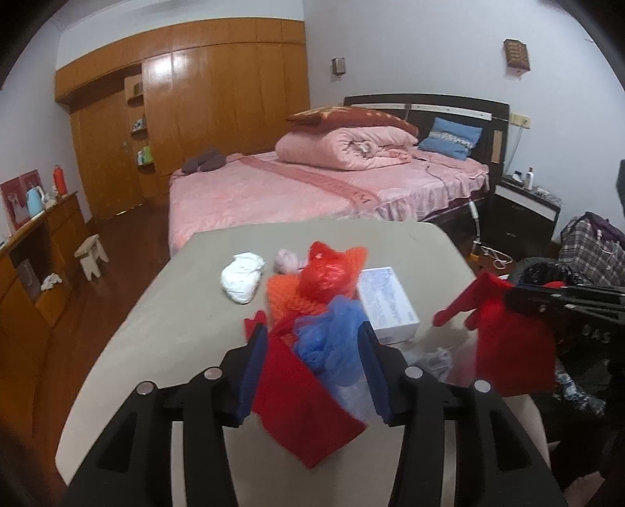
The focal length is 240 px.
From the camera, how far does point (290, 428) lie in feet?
0.510

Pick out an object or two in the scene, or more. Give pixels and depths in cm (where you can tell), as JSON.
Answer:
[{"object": "white printed box", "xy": [387, 304], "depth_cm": 25.3}, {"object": "red cloth", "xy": [305, 406]}, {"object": "knotted red bag", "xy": [324, 277], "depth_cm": 24.7}, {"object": "white crumpled wad", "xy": [242, 277], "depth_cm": 31.2}, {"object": "grey-covered table", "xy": [188, 312], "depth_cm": 30.0}]

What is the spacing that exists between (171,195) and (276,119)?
239.1 cm

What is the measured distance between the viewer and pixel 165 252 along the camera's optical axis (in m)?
1.606

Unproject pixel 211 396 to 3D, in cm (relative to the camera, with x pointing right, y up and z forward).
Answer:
(-3.2, -4.2, 6.3)

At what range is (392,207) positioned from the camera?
2.927 feet

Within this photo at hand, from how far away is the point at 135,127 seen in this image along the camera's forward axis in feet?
6.656

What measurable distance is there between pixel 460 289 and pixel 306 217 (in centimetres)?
51.5

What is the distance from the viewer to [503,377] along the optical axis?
0.395ft

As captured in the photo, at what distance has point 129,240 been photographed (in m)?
1.829

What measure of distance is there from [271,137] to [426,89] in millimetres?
2167

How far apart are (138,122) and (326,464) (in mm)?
3518

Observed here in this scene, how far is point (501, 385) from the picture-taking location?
12.1cm

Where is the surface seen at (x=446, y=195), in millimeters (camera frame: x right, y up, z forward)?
(698, 362, 1071)

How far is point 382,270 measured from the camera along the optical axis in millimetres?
303

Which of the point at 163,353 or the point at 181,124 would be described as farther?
the point at 181,124

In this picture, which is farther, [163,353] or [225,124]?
[225,124]

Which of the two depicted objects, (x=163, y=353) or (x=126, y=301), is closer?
(x=163, y=353)
